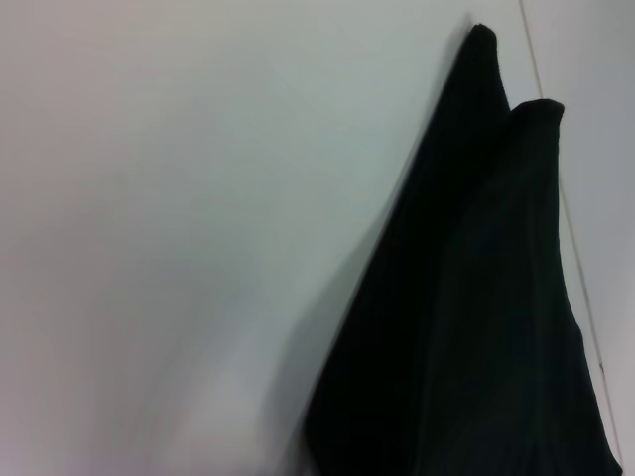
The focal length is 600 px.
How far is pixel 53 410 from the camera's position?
119 mm

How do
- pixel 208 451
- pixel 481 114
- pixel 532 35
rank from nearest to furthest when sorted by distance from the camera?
pixel 208 451, pixel 481 114, pixel 532 35

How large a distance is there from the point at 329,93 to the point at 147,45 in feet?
0.23

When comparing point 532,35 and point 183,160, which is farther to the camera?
point 532,35

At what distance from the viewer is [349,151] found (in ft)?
0.66

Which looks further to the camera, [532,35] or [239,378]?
[532,35]

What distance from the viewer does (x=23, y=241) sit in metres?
0.11

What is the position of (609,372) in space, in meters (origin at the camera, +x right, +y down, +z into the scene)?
(0.282, 0.124, 0.576)

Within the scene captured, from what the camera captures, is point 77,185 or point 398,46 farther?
point 398,46

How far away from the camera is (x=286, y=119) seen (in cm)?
17.4

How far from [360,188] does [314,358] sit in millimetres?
60

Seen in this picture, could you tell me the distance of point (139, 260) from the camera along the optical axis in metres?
0.13

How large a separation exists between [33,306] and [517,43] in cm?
29.2

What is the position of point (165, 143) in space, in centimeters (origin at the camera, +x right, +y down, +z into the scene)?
(-3.3, -2.3, 13.9)

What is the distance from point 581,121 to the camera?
1.438 feet

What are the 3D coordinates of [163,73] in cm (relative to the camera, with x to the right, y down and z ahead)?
(-3.3, -3.8, 13.8)

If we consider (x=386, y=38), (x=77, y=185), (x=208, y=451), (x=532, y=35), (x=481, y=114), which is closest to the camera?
(x=77, y=185)

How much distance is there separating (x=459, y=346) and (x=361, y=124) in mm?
92

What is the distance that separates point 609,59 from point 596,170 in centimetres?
9.7

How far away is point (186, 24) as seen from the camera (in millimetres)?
143

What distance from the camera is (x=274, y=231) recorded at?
0.17m

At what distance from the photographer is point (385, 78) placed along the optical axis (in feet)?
0.72
